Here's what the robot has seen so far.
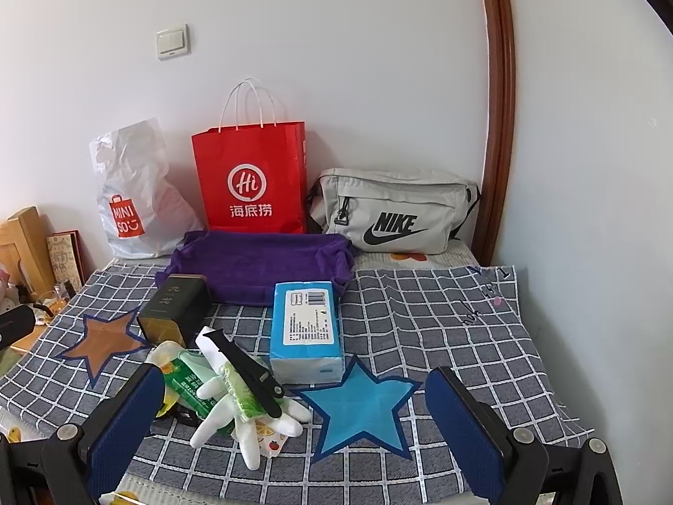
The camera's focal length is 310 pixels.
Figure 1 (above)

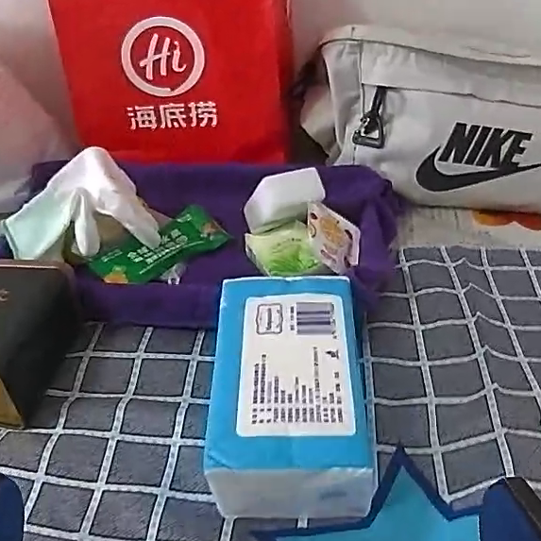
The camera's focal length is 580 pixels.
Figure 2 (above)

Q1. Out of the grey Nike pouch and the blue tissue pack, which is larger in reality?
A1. grey Nike pouch

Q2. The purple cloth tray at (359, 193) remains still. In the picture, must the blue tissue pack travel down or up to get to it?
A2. up

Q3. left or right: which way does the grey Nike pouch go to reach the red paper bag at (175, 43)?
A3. left

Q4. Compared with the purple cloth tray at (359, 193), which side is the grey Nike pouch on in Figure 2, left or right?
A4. right

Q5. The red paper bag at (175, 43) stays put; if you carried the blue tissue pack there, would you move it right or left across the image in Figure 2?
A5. left

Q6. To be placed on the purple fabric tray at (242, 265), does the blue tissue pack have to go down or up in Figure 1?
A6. up

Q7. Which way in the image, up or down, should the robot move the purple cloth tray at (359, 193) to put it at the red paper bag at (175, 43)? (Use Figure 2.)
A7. up

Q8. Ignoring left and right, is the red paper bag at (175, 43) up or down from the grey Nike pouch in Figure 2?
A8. up

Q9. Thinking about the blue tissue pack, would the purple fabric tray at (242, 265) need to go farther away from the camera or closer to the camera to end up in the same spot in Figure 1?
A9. closer

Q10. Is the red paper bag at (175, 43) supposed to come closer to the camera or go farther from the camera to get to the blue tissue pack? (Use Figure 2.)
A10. closer

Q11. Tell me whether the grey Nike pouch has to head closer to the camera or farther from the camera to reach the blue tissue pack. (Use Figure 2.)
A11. closer

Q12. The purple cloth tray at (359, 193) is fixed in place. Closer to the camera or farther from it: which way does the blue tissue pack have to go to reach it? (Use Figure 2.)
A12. farther

